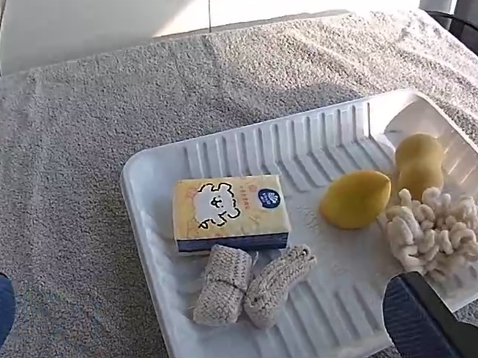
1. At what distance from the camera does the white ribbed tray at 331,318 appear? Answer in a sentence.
The estimated depth of the white ribbed tray at 331,318 from the camera is 26.1 centimeters.
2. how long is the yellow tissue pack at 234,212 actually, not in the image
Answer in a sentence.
Measured end to end, the yellow tissue pack at 234,212 is approximately 7.5 centimeters.
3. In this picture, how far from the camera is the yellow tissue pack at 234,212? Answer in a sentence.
Along the camera's viewing axis, the yellow tissue pack at 234,212 is 29.4 centimeters out.
